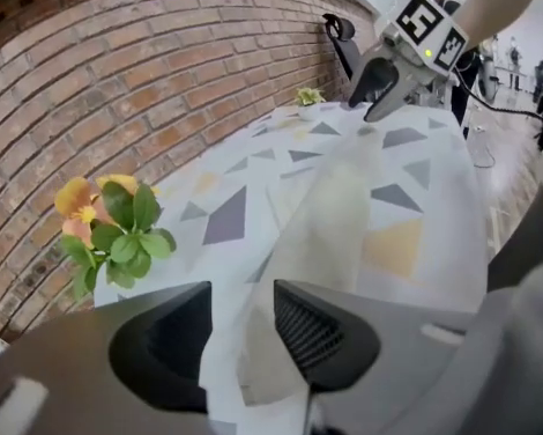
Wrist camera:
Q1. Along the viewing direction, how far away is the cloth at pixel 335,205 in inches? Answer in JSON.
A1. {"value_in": 8.4}

